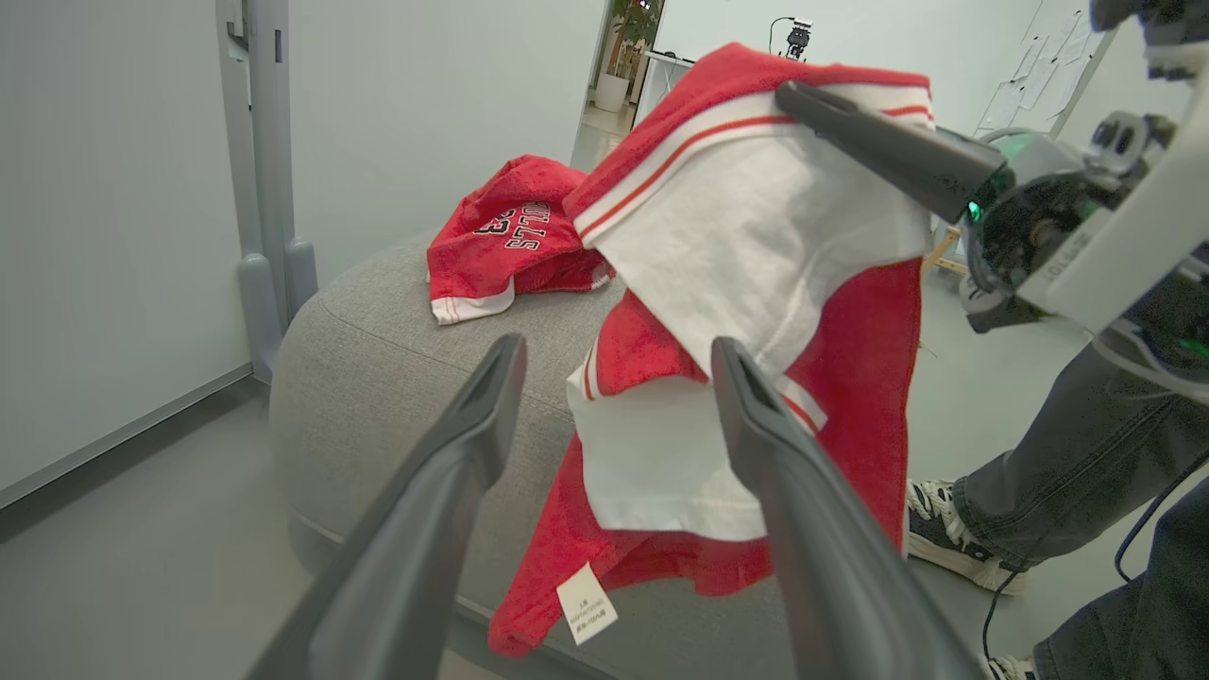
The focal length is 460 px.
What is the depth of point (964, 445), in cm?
111.9
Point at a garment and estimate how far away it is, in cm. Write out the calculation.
Pixel: (505, 251)
Opposite edges: (494, 175), (523, 292)
Size in pixels = sqrt((523 - 494)^2 + (292 - 175)^2) = 121 px
Physical size ≈ 9.8 cm
Depth = focal length * physical size / size in pixels = 460 * 9.8 / 121 = 37.3 cm
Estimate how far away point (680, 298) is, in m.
0.196
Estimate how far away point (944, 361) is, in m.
1.487
